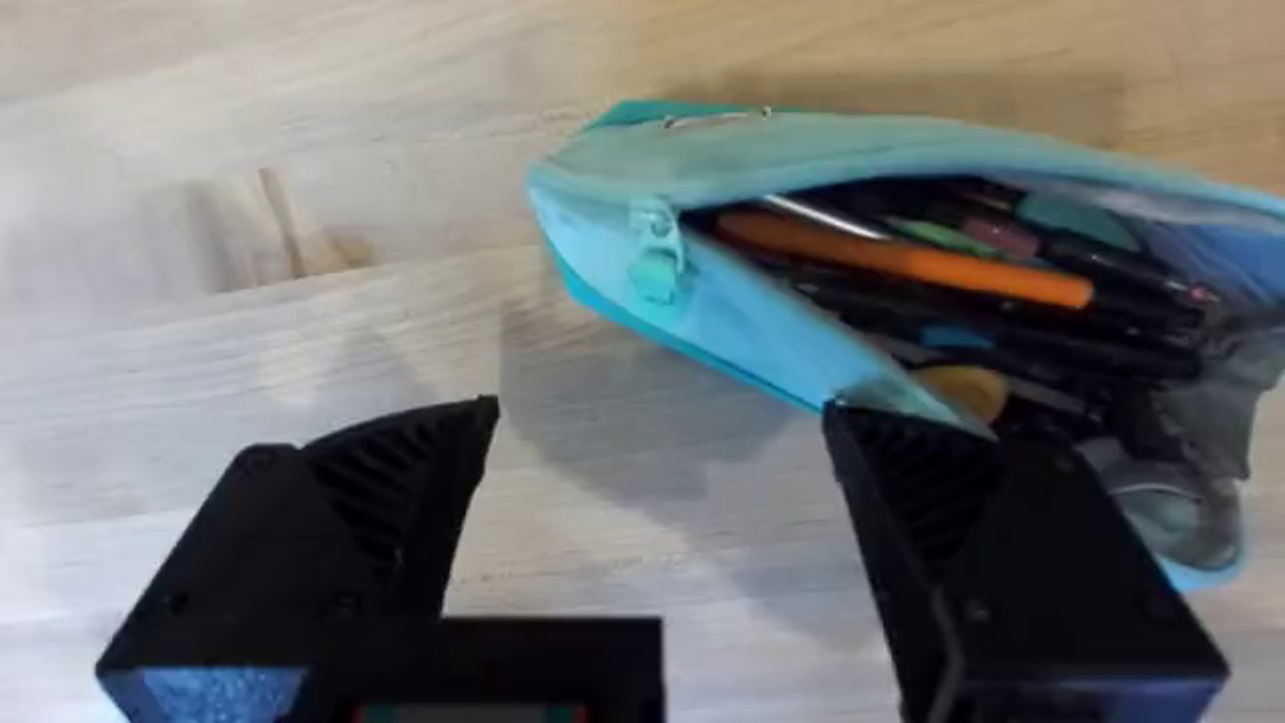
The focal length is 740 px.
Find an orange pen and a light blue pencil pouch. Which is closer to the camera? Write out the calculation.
Orange pen: pixel (759, 229), depth ≈ 22.9 cm
Light blue pencil pouch: pixel (667, 159), depth ≈ 20.7 cm
Comparison: 20.7 < 22.9
Closer: light blue pencil pouch
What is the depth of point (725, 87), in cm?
26.4
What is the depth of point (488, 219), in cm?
28.5
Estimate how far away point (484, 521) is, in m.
0.311
